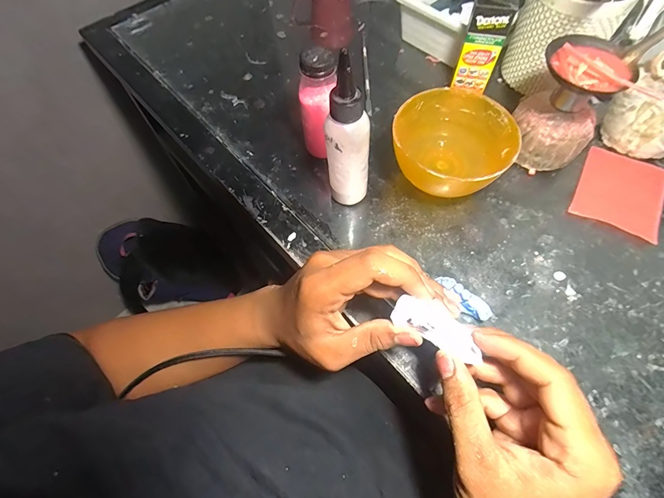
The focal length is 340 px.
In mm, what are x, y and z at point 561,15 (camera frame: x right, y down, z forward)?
(219, -223, 328)

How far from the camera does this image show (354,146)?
28.0 centimetres

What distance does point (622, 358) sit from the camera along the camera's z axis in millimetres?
277

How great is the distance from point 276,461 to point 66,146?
0.830 m

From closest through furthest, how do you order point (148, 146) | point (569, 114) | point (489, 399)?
point (489, 399)
point (569, 114)
point (148, 146)

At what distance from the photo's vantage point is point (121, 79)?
0.478 metres

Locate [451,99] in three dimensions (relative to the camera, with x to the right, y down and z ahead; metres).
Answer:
(0.118, -0.147, 0.339)

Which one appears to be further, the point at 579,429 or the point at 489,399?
the point at 489,399

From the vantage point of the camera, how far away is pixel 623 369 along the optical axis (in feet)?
0.895

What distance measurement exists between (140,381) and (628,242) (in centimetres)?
47.9

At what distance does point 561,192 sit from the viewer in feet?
1.149

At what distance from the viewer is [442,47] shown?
0.425 m

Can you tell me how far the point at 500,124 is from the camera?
0.326m

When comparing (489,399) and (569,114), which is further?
(569,114)

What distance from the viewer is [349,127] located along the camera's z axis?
0.271 meters

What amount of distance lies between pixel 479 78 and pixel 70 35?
29.74 inches

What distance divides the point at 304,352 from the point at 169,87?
0.390 m

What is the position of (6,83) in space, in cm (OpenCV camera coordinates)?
(-56.3, -28.7, 59.3)

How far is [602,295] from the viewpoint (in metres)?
0.300

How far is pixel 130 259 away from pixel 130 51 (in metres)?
0.504

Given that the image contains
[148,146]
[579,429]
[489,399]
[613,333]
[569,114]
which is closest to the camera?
[579,429]

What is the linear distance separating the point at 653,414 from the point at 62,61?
903mm

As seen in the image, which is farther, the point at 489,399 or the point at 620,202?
the point at 620,202
